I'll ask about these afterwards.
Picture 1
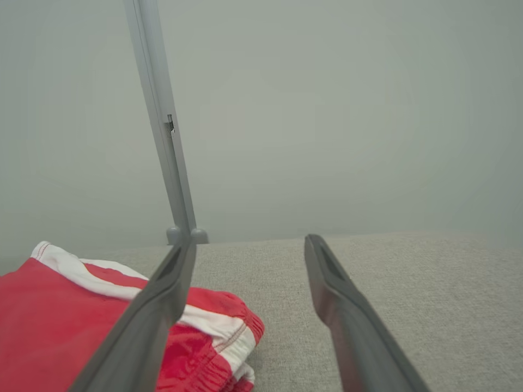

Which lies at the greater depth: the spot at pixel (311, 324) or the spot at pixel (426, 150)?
spot at pixel (426, 150)
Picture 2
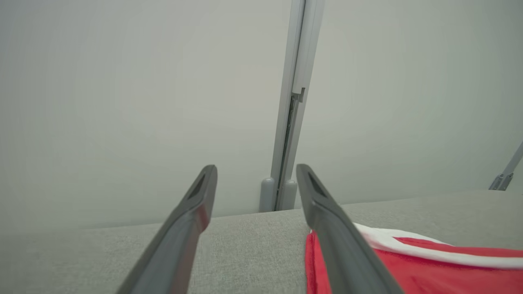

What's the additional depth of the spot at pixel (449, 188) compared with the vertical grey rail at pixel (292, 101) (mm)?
260
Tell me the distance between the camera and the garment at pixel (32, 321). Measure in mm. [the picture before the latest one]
186
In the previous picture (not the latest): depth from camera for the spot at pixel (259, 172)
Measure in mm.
599
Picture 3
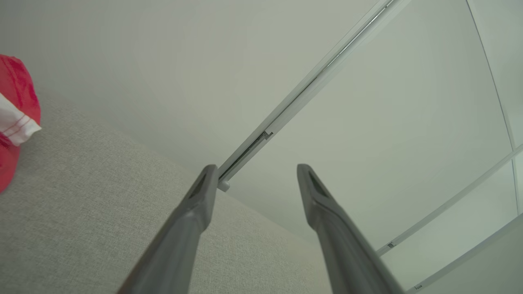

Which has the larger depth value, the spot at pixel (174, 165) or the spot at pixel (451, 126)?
spot at pixel (451, 126)
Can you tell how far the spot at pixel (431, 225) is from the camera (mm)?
1046
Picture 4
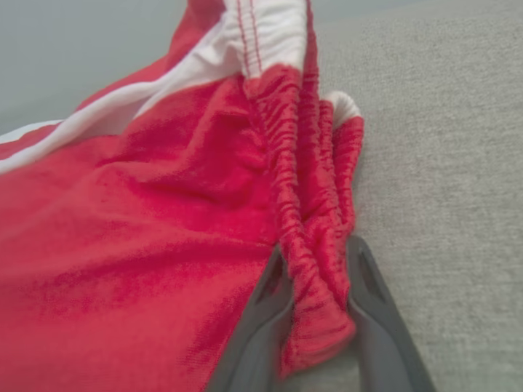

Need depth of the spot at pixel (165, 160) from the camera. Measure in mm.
132
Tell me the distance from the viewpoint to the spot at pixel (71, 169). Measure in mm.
157
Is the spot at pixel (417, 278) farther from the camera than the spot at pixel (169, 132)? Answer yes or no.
No
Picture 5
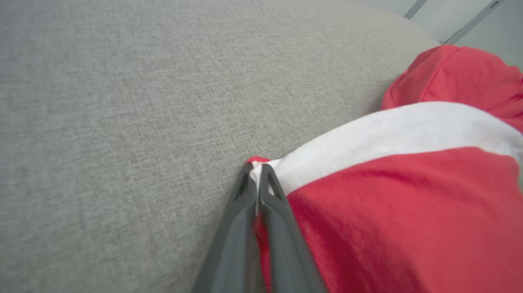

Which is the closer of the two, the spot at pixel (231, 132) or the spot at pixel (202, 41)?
spot at pixel (231, 132)
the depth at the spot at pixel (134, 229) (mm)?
75
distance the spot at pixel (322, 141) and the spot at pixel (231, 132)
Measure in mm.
51
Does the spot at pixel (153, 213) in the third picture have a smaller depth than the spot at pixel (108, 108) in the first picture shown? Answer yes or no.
Yes
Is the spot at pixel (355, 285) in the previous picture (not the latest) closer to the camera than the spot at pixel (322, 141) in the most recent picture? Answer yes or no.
Yes
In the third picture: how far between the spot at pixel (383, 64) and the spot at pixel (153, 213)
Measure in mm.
789
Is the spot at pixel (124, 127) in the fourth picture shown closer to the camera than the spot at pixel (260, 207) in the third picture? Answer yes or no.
Yes
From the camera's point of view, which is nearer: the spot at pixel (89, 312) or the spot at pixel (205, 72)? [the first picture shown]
spot at pixel (89, 312)
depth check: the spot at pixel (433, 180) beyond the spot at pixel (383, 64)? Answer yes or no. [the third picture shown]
Yes
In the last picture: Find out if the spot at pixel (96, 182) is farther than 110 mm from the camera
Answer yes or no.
No
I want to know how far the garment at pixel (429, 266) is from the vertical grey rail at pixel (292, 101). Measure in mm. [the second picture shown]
423
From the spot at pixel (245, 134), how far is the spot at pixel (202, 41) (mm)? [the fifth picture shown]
85
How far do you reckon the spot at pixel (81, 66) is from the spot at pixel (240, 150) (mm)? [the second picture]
381
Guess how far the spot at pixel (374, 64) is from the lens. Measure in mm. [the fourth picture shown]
179
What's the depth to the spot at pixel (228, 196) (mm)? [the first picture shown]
620
